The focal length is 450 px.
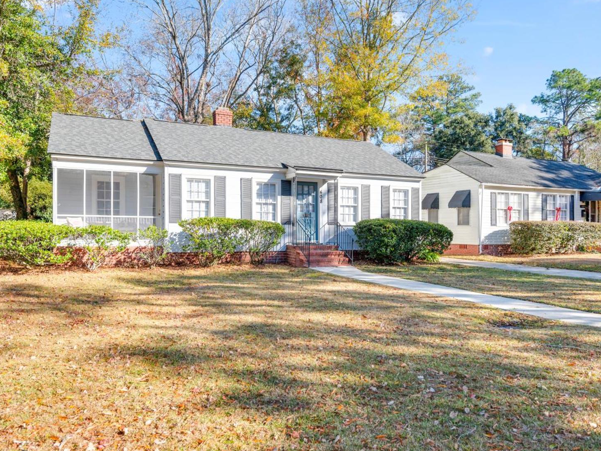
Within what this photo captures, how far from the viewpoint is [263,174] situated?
15.2 m

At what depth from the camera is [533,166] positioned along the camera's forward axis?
24175 millimetres

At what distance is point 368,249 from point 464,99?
29.9 metres

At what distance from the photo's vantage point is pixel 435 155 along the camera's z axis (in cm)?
3780

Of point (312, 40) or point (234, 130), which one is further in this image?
point (312, 40)

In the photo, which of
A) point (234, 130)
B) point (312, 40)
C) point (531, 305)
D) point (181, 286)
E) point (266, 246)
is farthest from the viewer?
point (312, 40)

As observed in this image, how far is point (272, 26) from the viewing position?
27.7 m

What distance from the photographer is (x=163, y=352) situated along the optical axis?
5162 mm

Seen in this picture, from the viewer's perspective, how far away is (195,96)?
86.8ft

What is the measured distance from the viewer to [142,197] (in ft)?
51.3

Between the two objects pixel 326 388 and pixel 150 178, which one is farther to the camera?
pixel 150 178

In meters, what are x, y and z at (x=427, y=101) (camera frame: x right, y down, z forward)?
(10.30, -10.04, 36.08)

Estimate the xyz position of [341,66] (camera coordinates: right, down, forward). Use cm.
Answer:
(230, -882, 2470)

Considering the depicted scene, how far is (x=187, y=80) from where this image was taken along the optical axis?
26869mm

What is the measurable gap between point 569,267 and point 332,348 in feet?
40.7

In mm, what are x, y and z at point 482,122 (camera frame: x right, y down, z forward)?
(15000, -8521, 36595)

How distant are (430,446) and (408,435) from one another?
199 millimetres

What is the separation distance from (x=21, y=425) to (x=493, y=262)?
16.1m

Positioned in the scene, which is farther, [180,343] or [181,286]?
[181,286]

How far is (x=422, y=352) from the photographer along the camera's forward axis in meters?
5.22

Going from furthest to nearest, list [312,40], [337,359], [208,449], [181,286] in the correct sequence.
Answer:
[312,40]
[181,286]
[337,359]
[208,449]

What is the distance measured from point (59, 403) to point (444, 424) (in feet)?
10.4

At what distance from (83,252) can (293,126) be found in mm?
19865
